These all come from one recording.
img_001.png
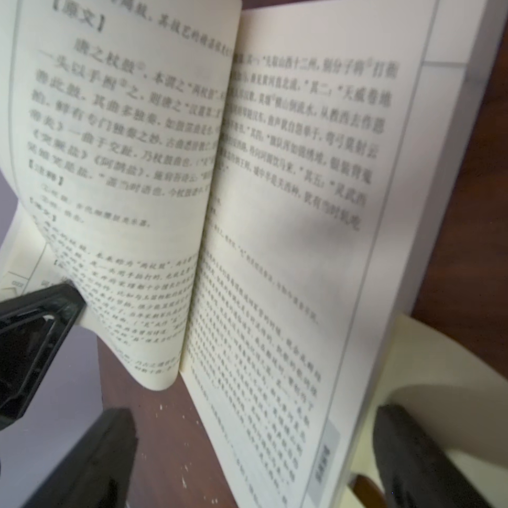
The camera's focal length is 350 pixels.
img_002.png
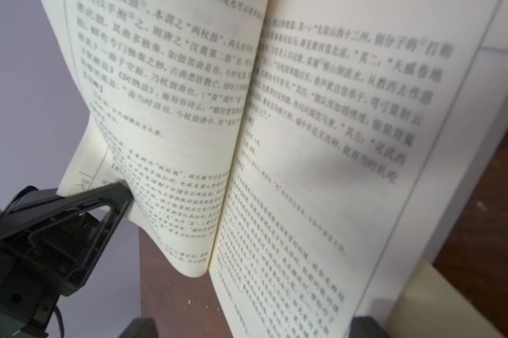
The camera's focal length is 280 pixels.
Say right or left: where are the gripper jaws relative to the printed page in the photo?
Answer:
Right.
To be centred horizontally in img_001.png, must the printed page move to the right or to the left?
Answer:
Left.
